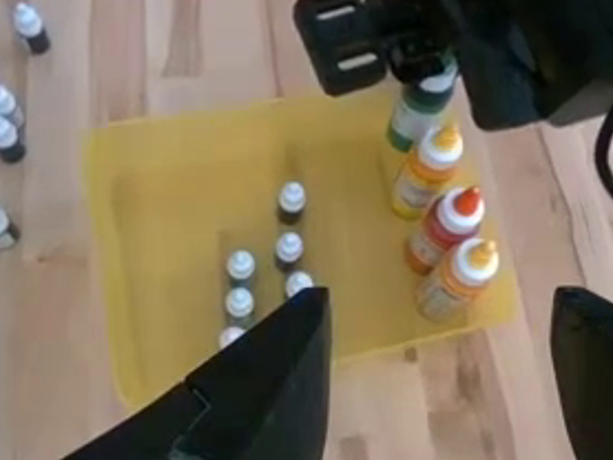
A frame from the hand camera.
depth of the spot at [85, 63] - 57.3 centimetres.
the spot at [67, 337] z-depth - 49.8 centimetres.
true distance the spot at [229, 419] to the spot at [67, 337] - 45.8 centimetres.
spatial distance the spot at [40, 264] to the spot at [388, 379] - 25.1 centimetres.
the spot at [388, 379] depth from viewpoint - 50.4 centimetres.
the spot at [189, 155] z distance from camera - 54.4 centimetres.
